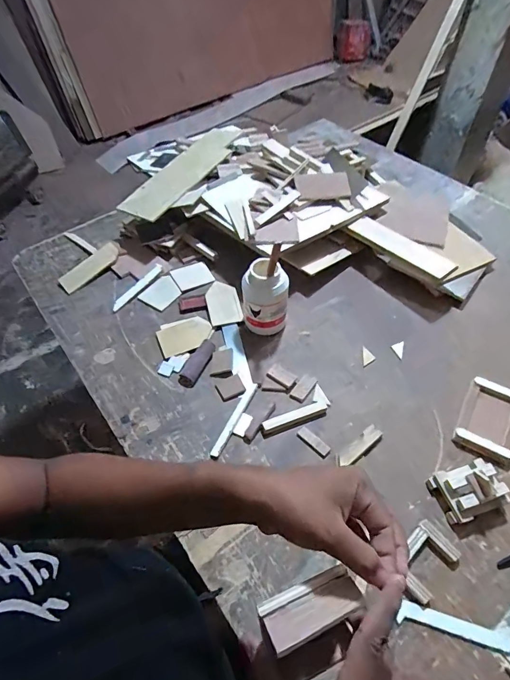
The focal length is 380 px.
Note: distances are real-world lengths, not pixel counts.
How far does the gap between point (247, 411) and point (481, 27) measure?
1.586 meters

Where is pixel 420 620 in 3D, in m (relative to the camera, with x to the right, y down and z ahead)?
(0.241, 0.412, 0.527)

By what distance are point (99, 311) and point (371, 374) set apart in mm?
652

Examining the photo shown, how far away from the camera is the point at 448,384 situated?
755 millimetres

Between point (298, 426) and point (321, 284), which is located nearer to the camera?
point (298, 426)

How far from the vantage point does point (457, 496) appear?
1.990ft

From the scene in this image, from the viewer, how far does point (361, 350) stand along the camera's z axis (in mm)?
827

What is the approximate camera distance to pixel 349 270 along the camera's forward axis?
95.2 cm

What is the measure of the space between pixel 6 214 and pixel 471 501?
269.9 cm

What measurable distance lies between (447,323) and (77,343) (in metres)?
0.838

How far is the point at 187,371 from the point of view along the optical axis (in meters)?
0.804

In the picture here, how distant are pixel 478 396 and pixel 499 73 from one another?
135.7 centimetres

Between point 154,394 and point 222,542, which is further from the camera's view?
point 154,394

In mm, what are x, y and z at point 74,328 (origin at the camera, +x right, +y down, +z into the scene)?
(-429, -26, 894)

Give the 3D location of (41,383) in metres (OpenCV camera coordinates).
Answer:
(-0.999, 0.207, 1.734)

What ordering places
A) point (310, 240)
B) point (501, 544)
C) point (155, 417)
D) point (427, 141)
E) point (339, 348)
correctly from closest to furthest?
point (501, 544)
point (155, 417)
point (339, 348)
point (310, 240)
point (427, 141)

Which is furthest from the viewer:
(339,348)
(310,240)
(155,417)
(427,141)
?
(427,141)

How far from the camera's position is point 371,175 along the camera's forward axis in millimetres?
1196

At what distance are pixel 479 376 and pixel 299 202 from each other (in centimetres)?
55.6

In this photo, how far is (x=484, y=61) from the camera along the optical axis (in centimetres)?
146.4

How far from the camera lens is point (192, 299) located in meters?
0.930

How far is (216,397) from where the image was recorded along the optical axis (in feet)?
2.519
